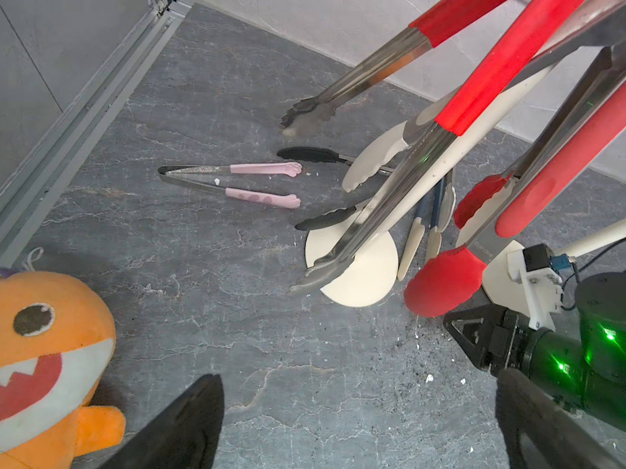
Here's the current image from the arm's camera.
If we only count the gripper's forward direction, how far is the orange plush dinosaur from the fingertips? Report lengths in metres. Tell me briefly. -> Still 0.097 m.
